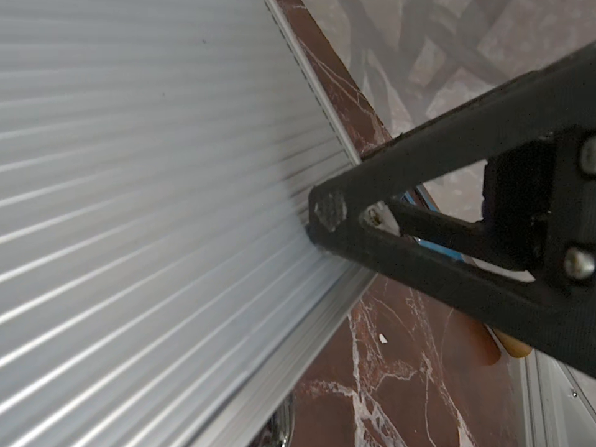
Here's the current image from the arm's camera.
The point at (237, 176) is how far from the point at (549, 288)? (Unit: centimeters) About 8.0 centimeters apart.
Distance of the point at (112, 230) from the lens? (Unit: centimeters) Somewhere near 8.3 centimeters.
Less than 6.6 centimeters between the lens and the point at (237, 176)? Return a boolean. False
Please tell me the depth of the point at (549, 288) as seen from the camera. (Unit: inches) Around 3.9 inches.
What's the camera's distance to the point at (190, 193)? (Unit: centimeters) The depth is 10.0 centimeters.
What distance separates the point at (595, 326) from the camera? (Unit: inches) Roughly 3.6 inches.
